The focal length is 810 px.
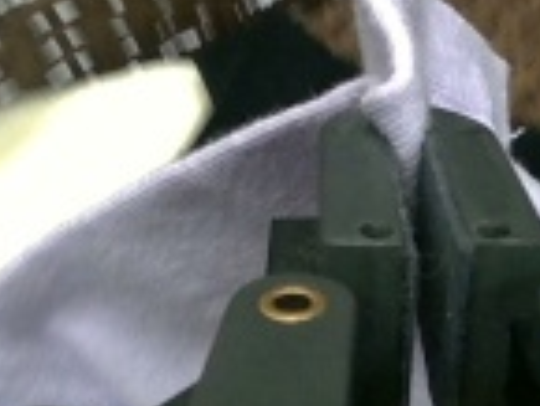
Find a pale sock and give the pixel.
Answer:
(139, 243)

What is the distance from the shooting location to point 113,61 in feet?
0.722

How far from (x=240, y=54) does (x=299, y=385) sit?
130mm

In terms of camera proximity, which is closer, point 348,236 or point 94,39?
point 348,236

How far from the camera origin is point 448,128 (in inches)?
4.15

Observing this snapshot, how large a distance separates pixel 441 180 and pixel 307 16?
0.165 m

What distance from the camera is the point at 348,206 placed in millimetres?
85

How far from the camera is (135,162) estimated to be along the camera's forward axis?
20.7cm

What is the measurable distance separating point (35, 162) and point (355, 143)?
127 mm

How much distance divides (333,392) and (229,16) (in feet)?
0.608

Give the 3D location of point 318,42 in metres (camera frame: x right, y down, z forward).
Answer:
(0.011, -0.037, 0.182)

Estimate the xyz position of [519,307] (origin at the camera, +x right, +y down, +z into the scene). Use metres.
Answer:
(0.024, 0.010, 0.079)

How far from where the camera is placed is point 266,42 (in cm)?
18.2

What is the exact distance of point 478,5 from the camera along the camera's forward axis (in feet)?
0.792

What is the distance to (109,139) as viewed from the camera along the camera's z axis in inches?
8.22

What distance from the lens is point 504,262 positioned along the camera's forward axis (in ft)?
0.255

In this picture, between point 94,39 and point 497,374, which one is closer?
point 497,374
